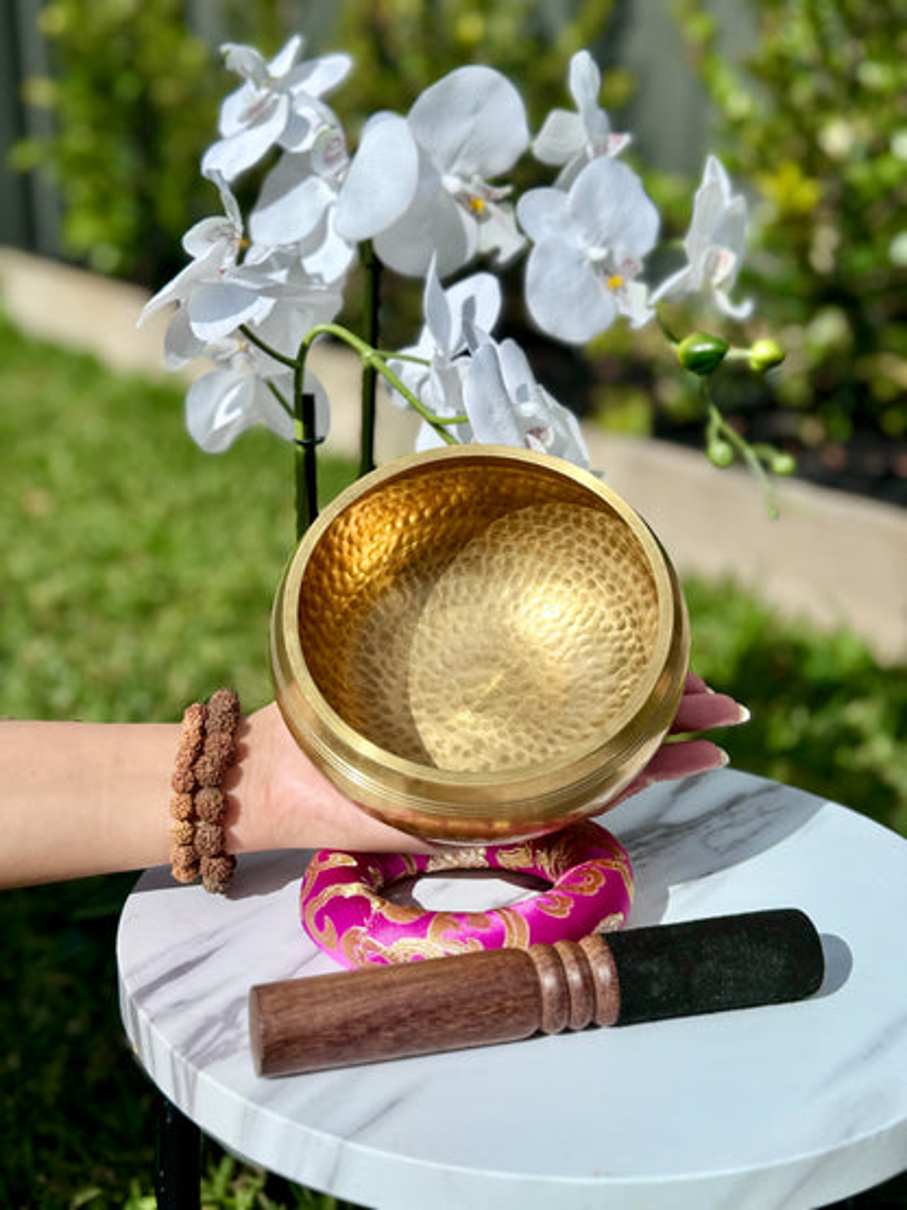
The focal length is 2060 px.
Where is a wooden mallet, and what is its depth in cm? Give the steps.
Pixel: (533, 993)
Edges: (254, 1032), (820, 949)
Apparent size = √((820 − 254)² + (1032 − 949)²) = 572 px
Actual size ≈ 18.8 cm
Depth = focal length × actual size ÷ apparent size = 2060 × 18.8 ÷ 572 = 67.7 cm
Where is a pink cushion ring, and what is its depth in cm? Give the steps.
Pixel: (445, 934)
Edges: (301, 916), (629, 881)
Apparent size = √((629 − 301)² + (916 − 881)²) = 330 px
Actual size ≈ 11.6 cm
Depth = focal length × actual size ÷ apparent size = 2060 × 11.6 ÷ 330 = 72.4 cm
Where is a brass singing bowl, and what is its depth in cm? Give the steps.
Pixel: (480, 642)
Edges: (271, 642), (685, 646)
Apparent size = √((685 − 271)² + (646 − 642)²) = 414 px
Actual size ≈ 14.9 cm
Depth = focal length × actual size ÷ apparent size = 2060 × 14.9 ÷ 414 = 74.1 cm
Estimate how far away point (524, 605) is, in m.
0.76
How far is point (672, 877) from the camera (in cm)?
78.8
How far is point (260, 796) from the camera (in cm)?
74.9
